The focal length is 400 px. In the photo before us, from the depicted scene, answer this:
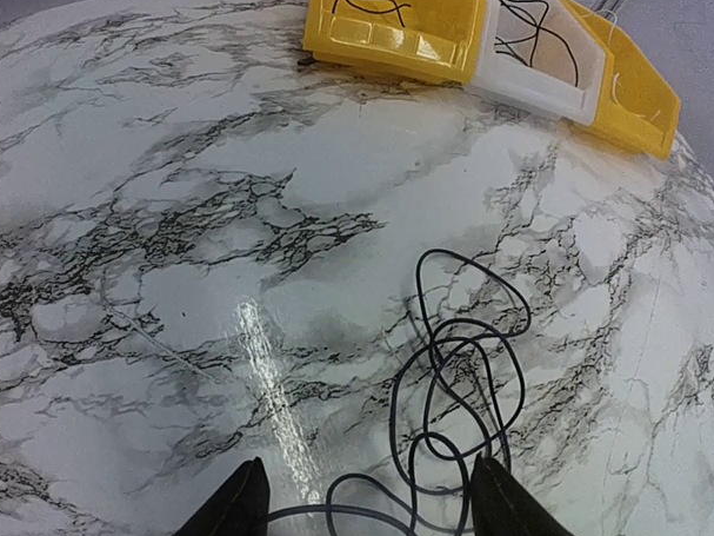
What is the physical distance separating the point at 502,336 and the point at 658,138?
29.3 cm

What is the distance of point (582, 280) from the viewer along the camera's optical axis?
0.23 metres

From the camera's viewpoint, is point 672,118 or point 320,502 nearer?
point 320,502

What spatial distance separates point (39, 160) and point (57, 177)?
0.02m

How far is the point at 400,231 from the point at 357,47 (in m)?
0.13

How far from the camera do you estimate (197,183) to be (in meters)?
0.20

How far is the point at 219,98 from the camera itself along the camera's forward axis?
228 millimetres

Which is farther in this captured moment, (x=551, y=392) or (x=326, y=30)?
(x=326, y=30)

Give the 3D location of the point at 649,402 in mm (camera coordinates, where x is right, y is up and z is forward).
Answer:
(190, -87, 199)

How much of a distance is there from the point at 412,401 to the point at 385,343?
29 millimetres

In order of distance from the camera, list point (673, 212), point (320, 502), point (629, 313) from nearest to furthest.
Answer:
point (320, 502) < point (629, 313) < point (673, 212)

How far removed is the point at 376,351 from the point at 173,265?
10.2 centimetres

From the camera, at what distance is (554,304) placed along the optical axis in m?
0.21

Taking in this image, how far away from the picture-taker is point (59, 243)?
0.16 meters

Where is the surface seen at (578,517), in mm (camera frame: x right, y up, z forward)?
(114, -129, 155)

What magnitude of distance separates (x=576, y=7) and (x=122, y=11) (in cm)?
45.6

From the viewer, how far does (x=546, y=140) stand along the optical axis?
0.29m

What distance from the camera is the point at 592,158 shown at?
305mm

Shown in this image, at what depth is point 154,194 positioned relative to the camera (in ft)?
0.61

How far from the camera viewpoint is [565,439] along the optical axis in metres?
0.17

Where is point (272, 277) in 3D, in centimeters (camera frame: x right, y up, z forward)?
(-3.9, -0.4, 18.1)

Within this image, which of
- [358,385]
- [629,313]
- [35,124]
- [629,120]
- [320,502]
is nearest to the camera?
[320,502]

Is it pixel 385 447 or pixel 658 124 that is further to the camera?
pixel 658 124
